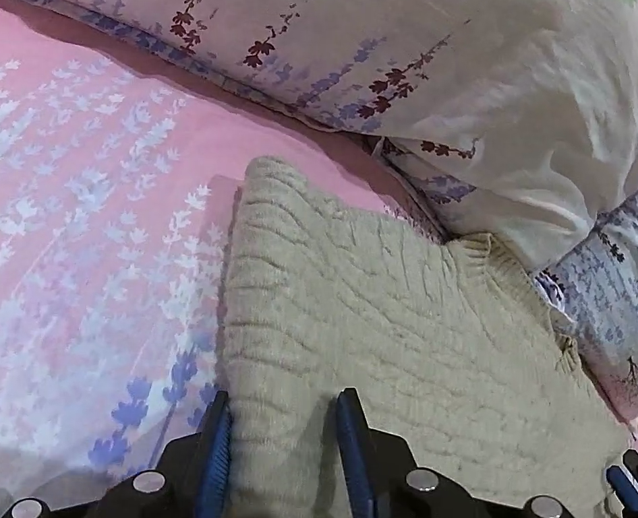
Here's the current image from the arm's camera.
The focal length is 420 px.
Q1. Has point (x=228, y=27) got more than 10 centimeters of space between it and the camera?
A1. Yep

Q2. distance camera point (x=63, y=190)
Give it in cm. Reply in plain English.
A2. From the lens, point (x=63, y=190) is about 12.1 centimeters away.

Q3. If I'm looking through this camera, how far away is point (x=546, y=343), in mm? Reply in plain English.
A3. Looking through the camera, point (x=546, y=343) is about 314 millimeters away.

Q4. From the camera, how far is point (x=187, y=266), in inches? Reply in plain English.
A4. The estimated depth of point (x=187, y=266) from the camera is 5.5 inches.

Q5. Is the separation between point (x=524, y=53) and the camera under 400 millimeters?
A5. Yep

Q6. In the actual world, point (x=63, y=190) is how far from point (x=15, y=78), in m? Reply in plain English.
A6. The actual distance between point (x=63, y=190) and point (x=15, y=78) is close to 0.066 meters.

